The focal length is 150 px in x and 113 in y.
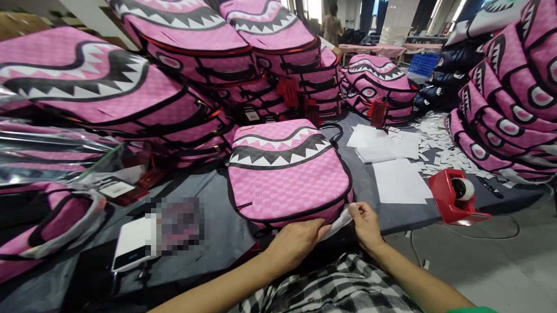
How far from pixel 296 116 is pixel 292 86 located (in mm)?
196

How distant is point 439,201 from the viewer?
32.2cm

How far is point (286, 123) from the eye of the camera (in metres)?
0.574

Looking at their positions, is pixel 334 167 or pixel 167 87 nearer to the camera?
pixel 334 167

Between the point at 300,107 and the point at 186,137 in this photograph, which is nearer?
the point at 186,137

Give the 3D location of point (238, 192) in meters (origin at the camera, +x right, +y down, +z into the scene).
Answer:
(-0.088, 0.116, 0.424)

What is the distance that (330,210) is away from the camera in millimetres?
324

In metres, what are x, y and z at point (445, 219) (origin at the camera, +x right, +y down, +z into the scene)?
(0.447, 0.239, 0.280)

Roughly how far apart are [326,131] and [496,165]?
72.5 cm

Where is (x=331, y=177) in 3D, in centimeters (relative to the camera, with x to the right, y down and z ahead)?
(13.4, 7.5, 37.8)

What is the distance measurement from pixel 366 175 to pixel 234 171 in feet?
1.364

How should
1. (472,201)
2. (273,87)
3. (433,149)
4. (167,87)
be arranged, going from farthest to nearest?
(273,87) → (167,87) → (433,149) → (472,201)

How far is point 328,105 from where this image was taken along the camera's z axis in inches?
32.51

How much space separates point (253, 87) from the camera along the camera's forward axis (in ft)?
2.579

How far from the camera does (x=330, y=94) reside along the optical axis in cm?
79.3

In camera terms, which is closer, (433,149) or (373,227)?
(373,227)

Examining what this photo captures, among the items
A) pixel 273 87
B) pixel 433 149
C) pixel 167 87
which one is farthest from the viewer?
pixel 273 87

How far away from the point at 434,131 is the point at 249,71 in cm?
93.3

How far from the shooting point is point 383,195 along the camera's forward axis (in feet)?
1.320

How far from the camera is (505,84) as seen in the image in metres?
0.267

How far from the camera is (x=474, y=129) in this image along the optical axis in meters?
0.396

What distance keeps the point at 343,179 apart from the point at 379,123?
22.89 inches

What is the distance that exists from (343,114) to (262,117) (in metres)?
0.464
